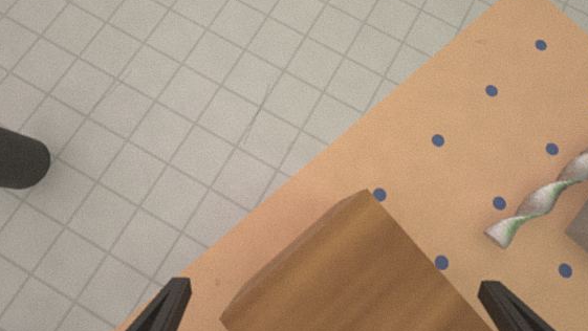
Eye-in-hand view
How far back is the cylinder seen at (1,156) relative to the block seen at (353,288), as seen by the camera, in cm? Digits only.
2.9
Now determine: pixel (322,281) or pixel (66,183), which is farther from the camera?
pixel (66,183)
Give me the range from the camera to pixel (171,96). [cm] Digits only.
13.9
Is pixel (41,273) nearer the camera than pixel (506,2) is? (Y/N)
Y.
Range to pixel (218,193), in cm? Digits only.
13.2
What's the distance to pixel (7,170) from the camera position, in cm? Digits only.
11.3
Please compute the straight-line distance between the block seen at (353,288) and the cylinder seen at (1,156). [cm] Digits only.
12.0
